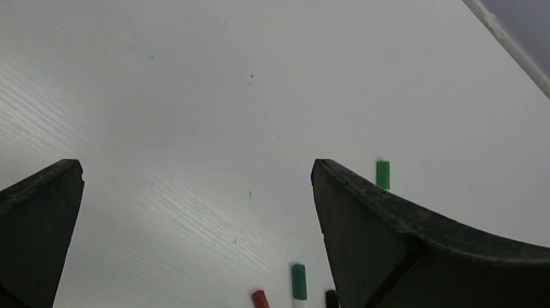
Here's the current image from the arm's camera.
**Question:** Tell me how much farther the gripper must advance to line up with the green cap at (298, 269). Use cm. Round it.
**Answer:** ~6 cm.

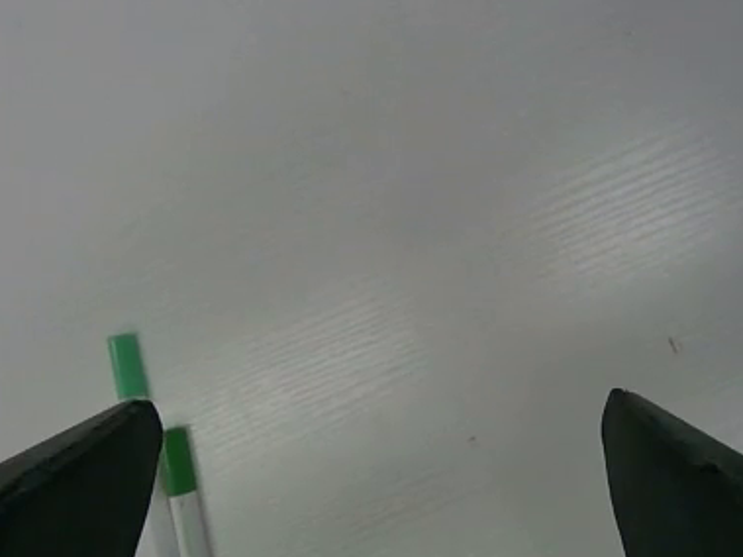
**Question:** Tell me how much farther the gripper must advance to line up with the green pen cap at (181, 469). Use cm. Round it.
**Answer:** ~9 cm.

